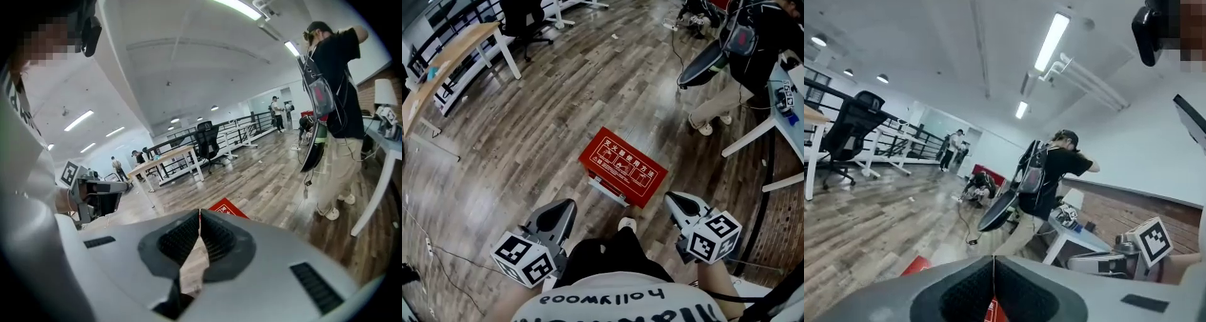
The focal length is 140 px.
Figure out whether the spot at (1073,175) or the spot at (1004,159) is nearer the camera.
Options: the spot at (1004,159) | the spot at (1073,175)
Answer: the spot at (1073,175)
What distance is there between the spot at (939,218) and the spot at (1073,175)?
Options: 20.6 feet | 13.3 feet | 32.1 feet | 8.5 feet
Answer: 8.5 feet
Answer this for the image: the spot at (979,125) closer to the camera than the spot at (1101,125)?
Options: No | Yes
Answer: No
